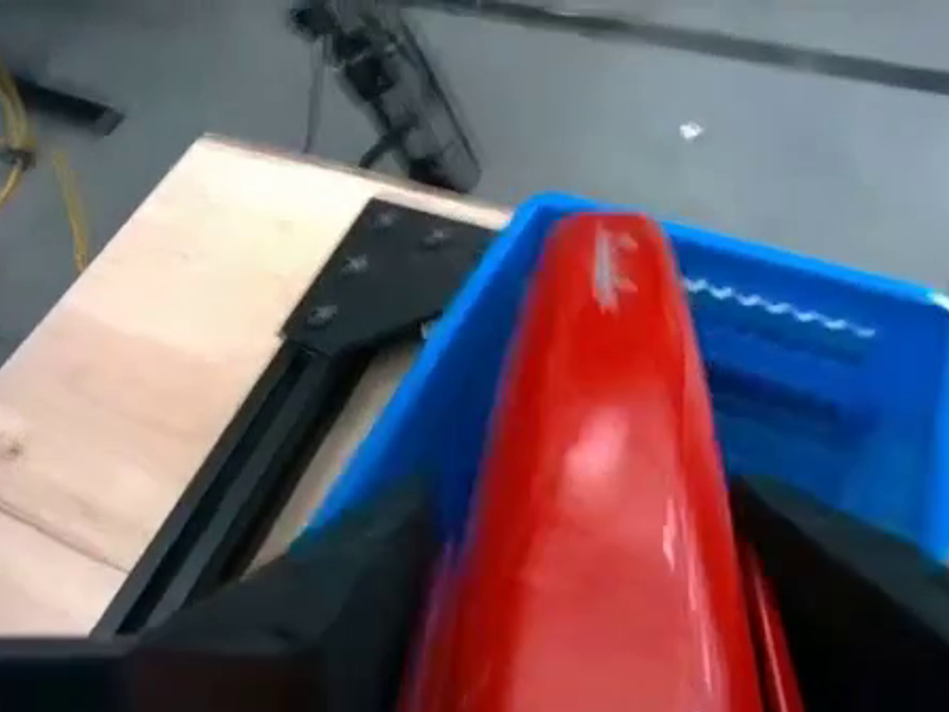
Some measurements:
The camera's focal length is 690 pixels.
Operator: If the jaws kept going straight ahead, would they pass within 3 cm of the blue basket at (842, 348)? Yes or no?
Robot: no
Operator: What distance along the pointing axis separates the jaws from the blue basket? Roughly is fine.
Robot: 6 cm from the fingertips.
